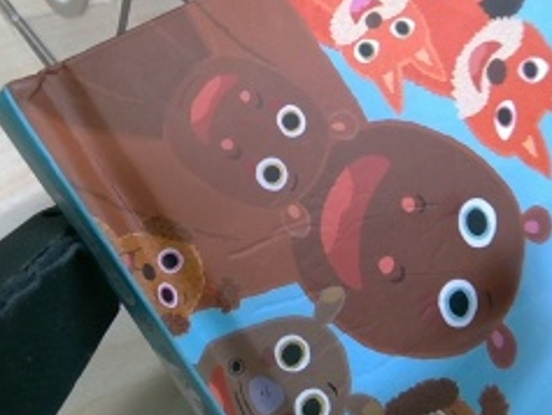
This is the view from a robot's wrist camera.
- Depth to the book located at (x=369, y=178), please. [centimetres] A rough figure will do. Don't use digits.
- nine centimetres
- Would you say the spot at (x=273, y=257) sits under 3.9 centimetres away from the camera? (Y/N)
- N
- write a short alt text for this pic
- close-up of a colorful book cover with smiling cartoon animals
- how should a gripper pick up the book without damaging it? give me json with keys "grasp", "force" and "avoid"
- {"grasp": "pinch it across the spine or a closed edge so the covers stay shut", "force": "gentle but firm", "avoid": "bending the cover or scraping the printed artwork"}
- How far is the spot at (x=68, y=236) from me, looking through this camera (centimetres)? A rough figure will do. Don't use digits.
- eight centimetres
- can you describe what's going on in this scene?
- a children's book with a bright blue cover is seen close up at an angle, covered in cartoon animals with big round eyes. there are large brown animals with pink cheeks and orange fox-like ones near the top. a dark object sits at the left edge, and some thin metal bars show at the top left over a pale surface.
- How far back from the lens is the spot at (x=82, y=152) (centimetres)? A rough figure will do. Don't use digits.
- eight centimetres
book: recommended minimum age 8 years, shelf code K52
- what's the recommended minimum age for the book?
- 8 years
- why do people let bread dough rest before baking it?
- resting lets the yeast make gas and the gluten relax, so the bread comes out lighter and is easier to shape.
